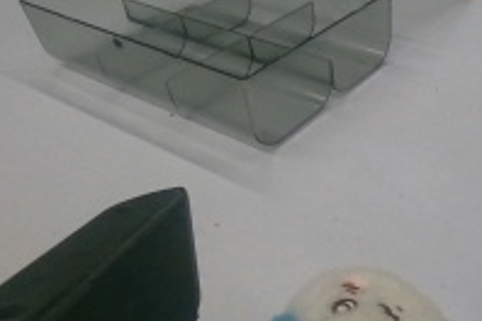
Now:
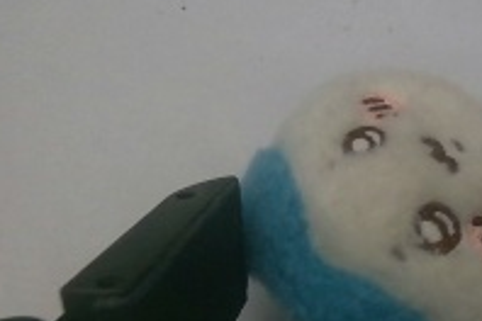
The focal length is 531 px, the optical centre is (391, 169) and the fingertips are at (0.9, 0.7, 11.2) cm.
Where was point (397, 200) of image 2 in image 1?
out of view
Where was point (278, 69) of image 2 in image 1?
[282, 266]
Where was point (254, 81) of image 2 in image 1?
[265, 275]
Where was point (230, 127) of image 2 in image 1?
[247, 307]
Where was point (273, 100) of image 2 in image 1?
[278, 288]
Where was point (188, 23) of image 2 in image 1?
[219, 235]
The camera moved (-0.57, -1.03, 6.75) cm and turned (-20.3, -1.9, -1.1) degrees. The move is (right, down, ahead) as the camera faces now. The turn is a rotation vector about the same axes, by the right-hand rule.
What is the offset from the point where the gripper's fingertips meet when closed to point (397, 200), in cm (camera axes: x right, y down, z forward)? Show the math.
Match in image 1: out of view, so can't triangulate
Depth ≈ 9.2 cm
Right of the camera = (x − centre x) × depth ÷ focal length = (397 − 391) × 9.2 ÷ 531 = 0.1 cm
Down from the camera = (y − centre y) × depth ÷ focal length = (200 − 169) × 9.2 ÷ 531 = 0.5 cm
Offset = (right, down, depth) − fingertips = (0.1, 0.5, 9.2) − (0.9, 0.7, 11.2) = (-0.8, -0.2, -2.0) cm
If I closed now, would that point be between the fingertips? yes
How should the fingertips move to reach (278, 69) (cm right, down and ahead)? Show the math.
Match in image 1: (282, 266)
Lens distortion: small
With the camera's turn undone = (282, 266) rotated by (20.3, 1.9, 1.1) degrees = (300, 74)
Parallax in x = 300 − 278 = 22 px
Pixels from centre = 300 − 391 = -91 px
Depth = (focal length × move right − pixels from centre × move ahead) ÷ parallax = (531 × (-0.57) − (-91) × 6.75) ÷ 22 = (-302.67 − (-614.25)) ÷ 22 = 311.58 ÷ 22 = 14.2 cm
Right of the camera = (x − centre x) × depth ÷ focal length = (278 − 391) × 14.2 ÷ 531 = -3.0 cm
Down from the camera = (y − centre y) × depth ÷ focal length = (69 − 169) × 14.2 ÷ 531 = -2.7 cm
Offset = (right, down, depth) − fingertips = (-3.0, -2.7, 14.2) − (0.9, 0.7, 11.2) = (-3.9, -3.4, 3.0) cm
If I closed now, would that point be between the fingertips? no
